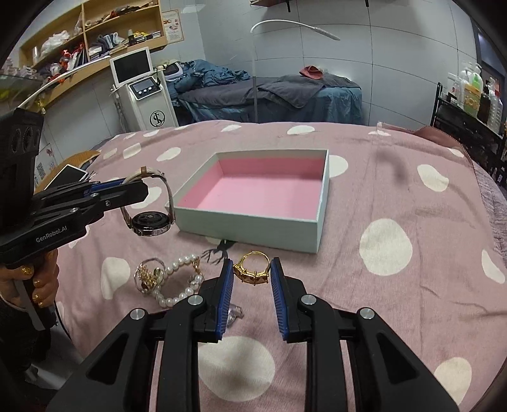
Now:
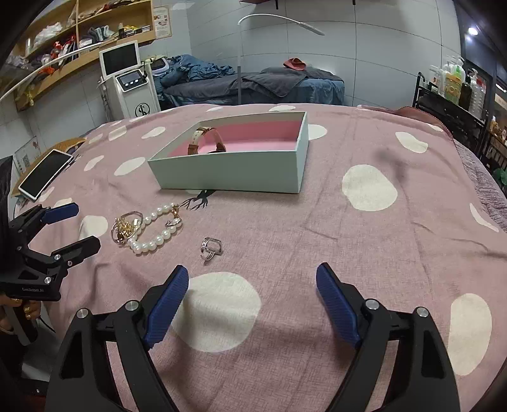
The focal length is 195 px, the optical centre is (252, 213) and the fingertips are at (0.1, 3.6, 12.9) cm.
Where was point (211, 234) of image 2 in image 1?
[233, 296]
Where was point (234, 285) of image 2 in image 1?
[253, 350]
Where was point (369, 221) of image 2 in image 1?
[380, 288]
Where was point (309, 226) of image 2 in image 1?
[324, 294]
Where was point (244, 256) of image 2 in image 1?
[263, 323]
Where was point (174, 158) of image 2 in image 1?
[195, 210]
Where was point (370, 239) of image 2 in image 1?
[378, 308]
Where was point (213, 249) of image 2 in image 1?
[235, 313]
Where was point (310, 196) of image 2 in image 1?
[327, 258]
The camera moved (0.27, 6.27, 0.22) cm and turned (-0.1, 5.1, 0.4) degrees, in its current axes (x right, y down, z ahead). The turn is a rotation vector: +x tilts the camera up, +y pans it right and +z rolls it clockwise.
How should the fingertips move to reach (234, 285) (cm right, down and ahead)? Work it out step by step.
Same point in image 1: (253, 350)
Lens distortion: too large to triangulate
Estimated depth ≈ 13.0 cm
Right of the camera ≈ -1.3 cm
Down from the camera ≈ 5.0 cm
From the fingertips = (right, down, depth) - fingertips = (-1.3, 5.0, 13.0) - (0.1, 3.6, 12.9) = (-1.4, 1.4, 0.1) cm
Would closing now pinch that exact spot? maybe
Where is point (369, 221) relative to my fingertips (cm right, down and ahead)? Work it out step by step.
Same point in image 1: (380, 288)
Lens distortion: too large to triangulate
Estimated depth ≈ 15.3 cm
Right of the camera ≈ 10.5 cm
Down from the camera ≈ 0.7 cm
From the fingertips = (right, down, depth) - fingertips = (10.5, 0.7, 15.3) - (0.1, 3.6, 12.9) = (10.4, -2.9, 2.4) cm
Would closing now pinch that exact spot? no
